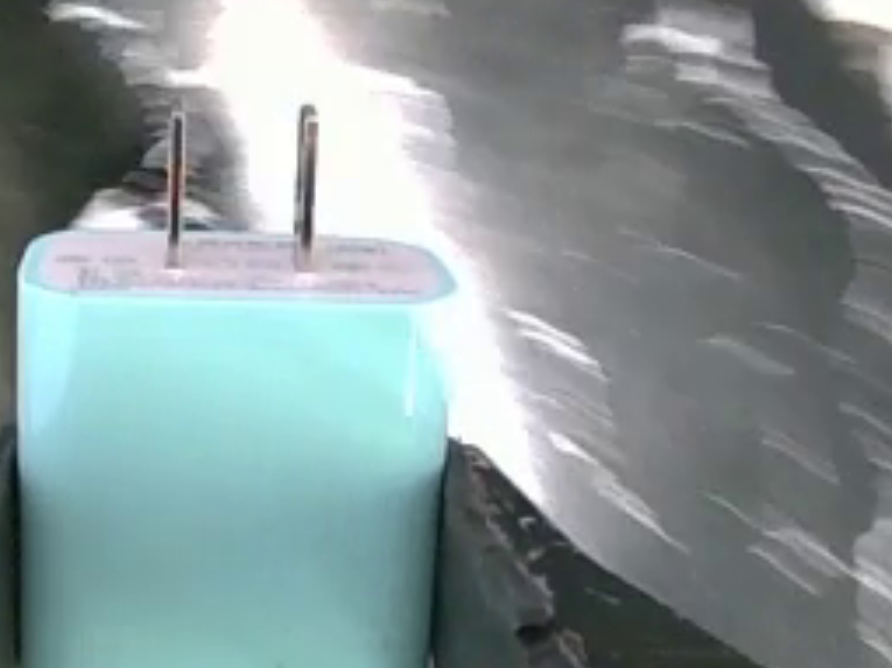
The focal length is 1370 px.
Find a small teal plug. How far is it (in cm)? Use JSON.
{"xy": [229, 393], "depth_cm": 12.5}
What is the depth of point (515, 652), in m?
0.099
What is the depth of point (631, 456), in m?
0.234
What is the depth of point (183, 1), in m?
0.210
